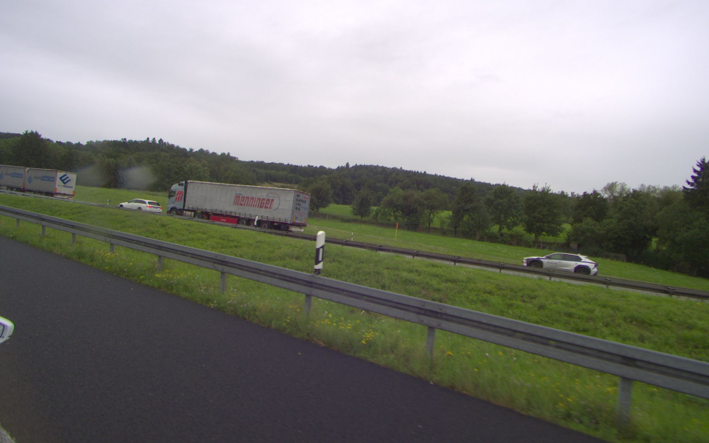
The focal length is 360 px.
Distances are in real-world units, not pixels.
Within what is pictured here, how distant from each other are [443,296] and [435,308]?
603 millimetres

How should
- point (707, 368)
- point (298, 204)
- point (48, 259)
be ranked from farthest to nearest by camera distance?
point (298, 204), point (48, 259), point (707, 368)

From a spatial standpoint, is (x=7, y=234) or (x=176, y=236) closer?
(x=7, y=234)

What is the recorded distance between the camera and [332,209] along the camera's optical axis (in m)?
78.8

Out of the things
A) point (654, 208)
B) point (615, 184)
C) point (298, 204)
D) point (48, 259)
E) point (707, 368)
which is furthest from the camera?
point (615, 184)

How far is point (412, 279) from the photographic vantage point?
9537 millimetres

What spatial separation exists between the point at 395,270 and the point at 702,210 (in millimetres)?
63630

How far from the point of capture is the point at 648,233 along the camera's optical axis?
63.7 meters

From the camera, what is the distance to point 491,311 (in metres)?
7.70

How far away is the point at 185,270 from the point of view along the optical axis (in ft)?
29.1

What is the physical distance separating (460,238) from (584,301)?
51526mm

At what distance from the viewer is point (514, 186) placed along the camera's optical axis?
229 ft

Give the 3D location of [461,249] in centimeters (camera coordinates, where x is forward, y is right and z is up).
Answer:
(4763, 1377, -226)

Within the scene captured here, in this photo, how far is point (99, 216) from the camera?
1712cm

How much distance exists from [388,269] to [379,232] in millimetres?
44888

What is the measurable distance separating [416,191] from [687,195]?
137 feet

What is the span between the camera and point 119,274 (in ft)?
25.1

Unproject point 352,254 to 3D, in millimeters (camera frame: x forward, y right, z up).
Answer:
(11843, -130, -720)

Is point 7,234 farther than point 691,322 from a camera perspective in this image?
Yes

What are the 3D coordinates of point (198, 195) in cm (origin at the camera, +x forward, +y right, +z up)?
(3728, -1612, 352)

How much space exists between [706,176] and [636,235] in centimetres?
1300

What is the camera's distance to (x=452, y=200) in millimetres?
67944

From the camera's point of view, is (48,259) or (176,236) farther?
(176,236)
